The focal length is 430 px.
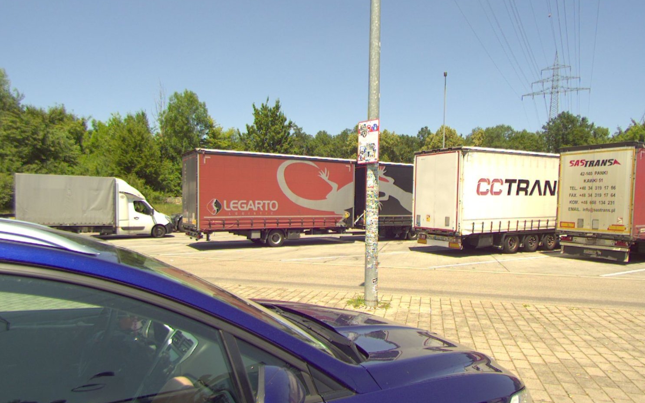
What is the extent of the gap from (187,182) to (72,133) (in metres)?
32.8

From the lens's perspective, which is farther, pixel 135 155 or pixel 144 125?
pixel 144 125

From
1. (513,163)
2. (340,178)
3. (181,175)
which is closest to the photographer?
(513,163)

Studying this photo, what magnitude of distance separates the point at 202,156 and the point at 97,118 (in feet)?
111

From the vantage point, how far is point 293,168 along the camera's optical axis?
19532mm

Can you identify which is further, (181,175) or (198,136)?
(198,136)

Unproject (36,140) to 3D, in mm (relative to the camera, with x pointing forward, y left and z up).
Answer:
(35692, 23982, 4889)

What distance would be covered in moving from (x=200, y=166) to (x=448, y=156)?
9.76 m

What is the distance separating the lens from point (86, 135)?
1711 inches

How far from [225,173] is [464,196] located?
377 inches

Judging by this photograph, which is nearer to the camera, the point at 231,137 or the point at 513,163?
the point at 513,163

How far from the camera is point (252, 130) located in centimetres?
4393

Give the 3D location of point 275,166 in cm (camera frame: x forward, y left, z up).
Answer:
(1909, 211, 146)

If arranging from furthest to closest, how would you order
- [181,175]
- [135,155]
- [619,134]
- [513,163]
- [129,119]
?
[129,119] > [619,134] > [135,155] > [181,175] > [513,163]

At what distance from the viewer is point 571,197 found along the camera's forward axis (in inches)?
630

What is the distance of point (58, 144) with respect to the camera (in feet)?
123

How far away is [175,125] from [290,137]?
39.6 ft

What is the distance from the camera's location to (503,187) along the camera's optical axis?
1725 cm

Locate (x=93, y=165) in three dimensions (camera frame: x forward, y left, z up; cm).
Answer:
(3634, 1962, 298)

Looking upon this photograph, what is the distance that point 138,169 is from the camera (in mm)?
36518

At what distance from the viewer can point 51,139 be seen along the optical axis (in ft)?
122

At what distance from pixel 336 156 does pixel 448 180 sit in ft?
20.2

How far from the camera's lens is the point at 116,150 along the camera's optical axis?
36486 millimetres
